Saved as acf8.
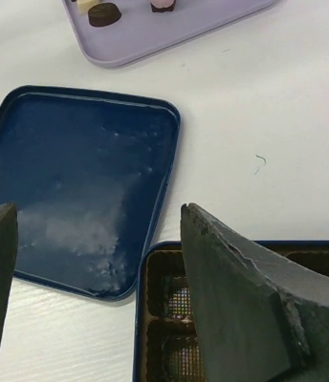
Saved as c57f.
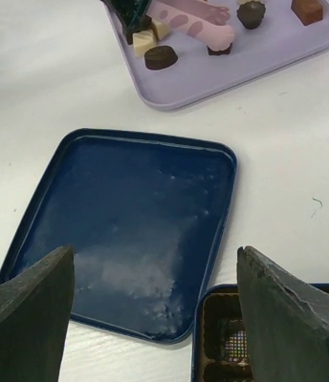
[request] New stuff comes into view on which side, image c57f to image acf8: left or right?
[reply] right
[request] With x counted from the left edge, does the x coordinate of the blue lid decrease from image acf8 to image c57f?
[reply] no
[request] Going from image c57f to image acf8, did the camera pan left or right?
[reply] right
